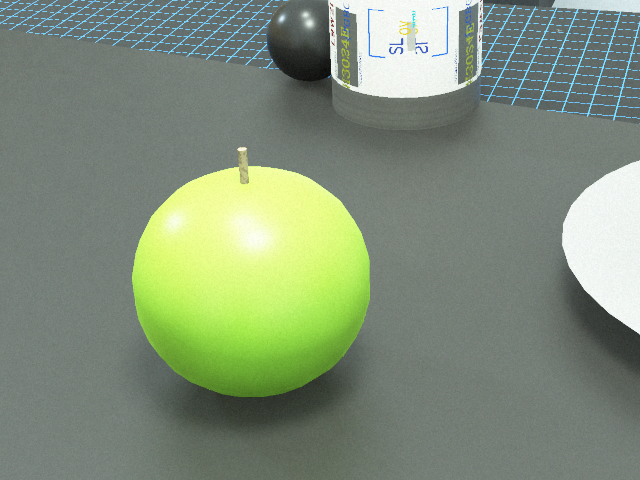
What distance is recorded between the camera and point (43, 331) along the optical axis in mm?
384

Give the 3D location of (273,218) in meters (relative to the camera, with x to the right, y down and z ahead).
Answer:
(-0.012, -0.006, 0.318)

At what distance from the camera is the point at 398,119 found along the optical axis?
0.509 metres

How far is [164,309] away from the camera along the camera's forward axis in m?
0.320

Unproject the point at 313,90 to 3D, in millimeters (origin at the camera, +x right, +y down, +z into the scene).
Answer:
(-3, -70, 555)

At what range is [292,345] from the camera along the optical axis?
31.8cm

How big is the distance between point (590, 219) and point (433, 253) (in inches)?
2.17

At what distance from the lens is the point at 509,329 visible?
1.228ft

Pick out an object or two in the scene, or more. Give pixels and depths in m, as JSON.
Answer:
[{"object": "ball", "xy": [301, 39], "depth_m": 0.539}]

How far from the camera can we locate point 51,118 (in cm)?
53.8

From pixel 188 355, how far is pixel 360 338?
7.0cm

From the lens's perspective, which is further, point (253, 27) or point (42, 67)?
point (253, 27)

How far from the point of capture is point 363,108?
51.3 centimetres

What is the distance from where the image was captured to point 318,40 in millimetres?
540

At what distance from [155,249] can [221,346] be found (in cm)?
3.3

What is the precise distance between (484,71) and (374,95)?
90mm

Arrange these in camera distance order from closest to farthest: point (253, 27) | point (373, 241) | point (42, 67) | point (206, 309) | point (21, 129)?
point (206, 309)
point (373, 241)
point (21, 129)
point (42, 67)
point (253, 27)

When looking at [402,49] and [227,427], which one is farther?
[402,49]
